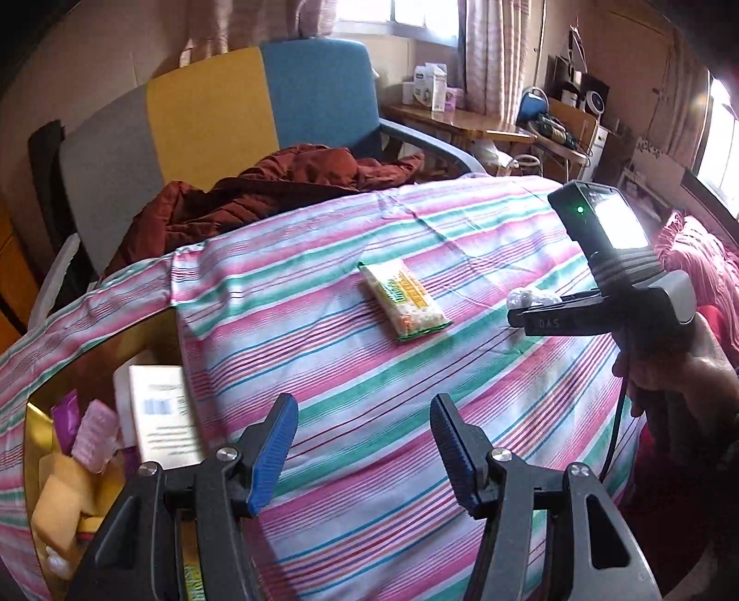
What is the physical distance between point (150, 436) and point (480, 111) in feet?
5.763

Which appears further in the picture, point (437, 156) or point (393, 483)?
point (437, 156)

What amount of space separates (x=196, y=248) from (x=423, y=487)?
16.72 inches

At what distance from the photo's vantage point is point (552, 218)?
44.2cm

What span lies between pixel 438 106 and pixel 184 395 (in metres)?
1.379

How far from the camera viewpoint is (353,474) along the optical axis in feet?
0.612

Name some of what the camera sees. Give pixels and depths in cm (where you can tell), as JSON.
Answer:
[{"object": "chair", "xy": [208, 107], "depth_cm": 57.6}, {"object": "rust-coloured jacket", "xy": [277, 185], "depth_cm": 46.9}, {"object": "open container", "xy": [35, 439]}, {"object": "snack packet", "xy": [403, 301], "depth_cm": 27.0}, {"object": "white box", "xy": [162, 416], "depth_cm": 14.5}]

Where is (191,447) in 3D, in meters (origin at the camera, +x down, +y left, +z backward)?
(0.080, 0.110, -0.145)

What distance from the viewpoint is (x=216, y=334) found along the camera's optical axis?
0.264 meters

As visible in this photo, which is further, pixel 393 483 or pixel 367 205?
pixel 367 205

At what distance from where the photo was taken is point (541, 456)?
186 millimetres

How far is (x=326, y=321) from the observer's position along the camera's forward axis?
277 millimetres

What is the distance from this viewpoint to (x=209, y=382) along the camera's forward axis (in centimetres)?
23.2

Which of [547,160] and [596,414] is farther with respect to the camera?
[547,160]

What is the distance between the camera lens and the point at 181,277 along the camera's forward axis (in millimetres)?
325

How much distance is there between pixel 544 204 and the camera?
0.476 metres

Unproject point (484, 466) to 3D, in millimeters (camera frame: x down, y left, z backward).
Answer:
(44, -37, -73)

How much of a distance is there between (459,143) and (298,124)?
565mm
